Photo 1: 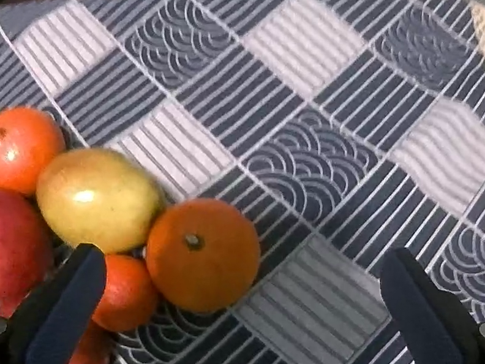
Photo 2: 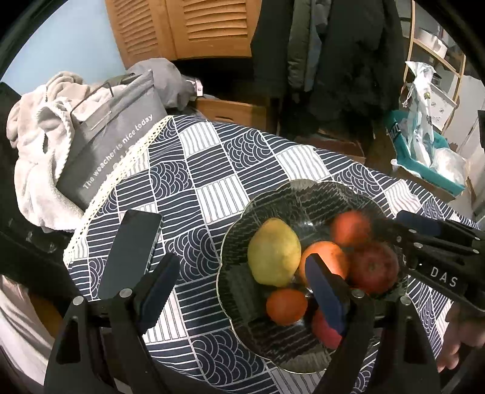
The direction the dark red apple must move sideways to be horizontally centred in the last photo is left.
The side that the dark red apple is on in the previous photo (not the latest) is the left.
